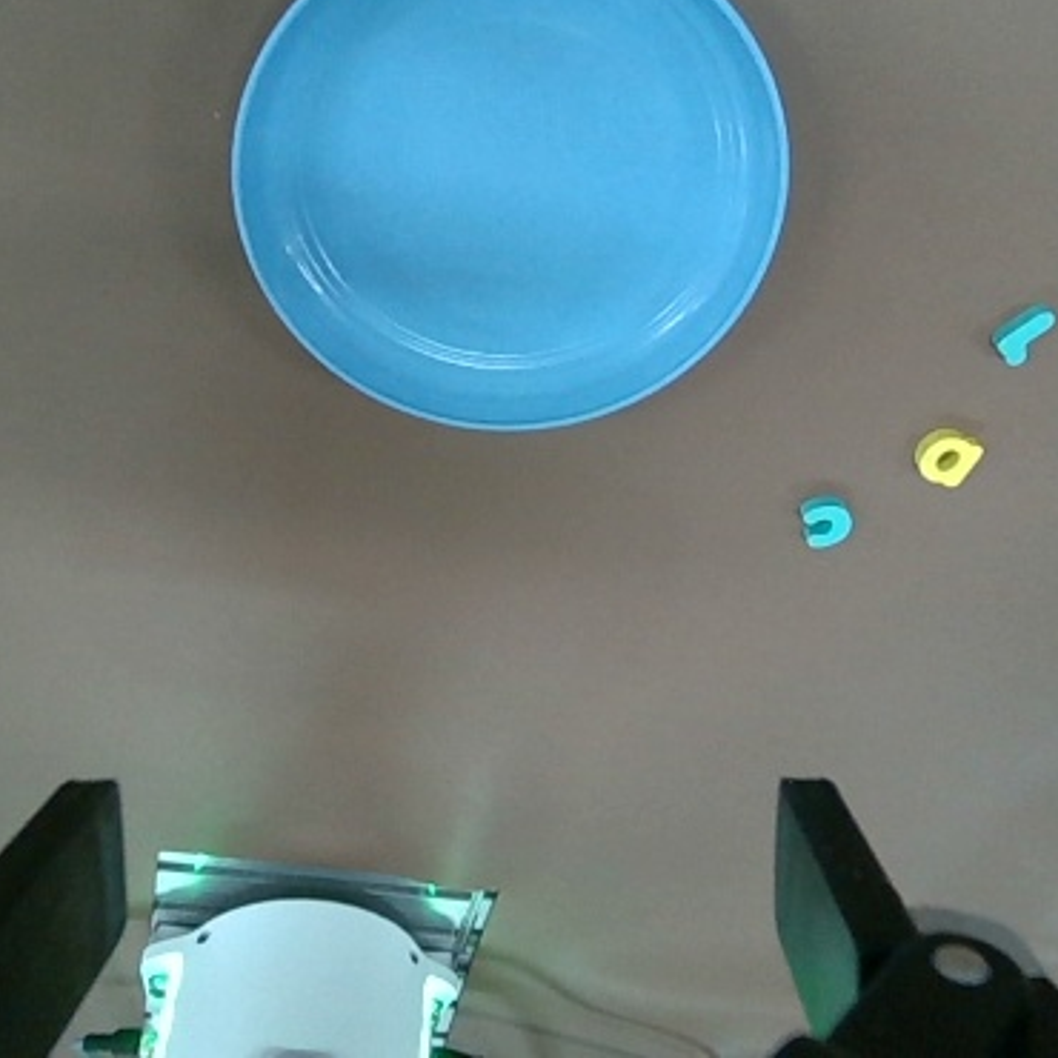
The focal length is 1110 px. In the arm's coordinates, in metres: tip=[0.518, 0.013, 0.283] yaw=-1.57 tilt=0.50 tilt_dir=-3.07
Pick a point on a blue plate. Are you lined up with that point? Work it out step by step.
Blue plate: pixel (510, 130)
Spot straight below the gripper: (456, 123)
Error right in the picture ≈ 0.019 m
Error up in the picture ≈ -0.003 m
Picture right, in the arm's axes = (cos(yaw), sin(yaw)) = (cos(-1.57), sin(-1.57)) = (0.001, -1.000)
Picture up, in the arm's axes = (-sin(yaw), cos(yaw)) = (1.000, 0.001)
Move = error right × picture right + error up × picture up = 0.019 × (0.001, -1.000) + (-0.003) × (1.000, 0.001) = (-0.003, -0.019) m
New position = tip + move = (0.518, 0.013) + (-0.003, -0.019) = (0.515, -0.006) m
Length of the move = √((-0.003)² + (-0.019)²) = 0.019 m
Lined up (within 0.02 m)? 0.019 < 0.02, so yes
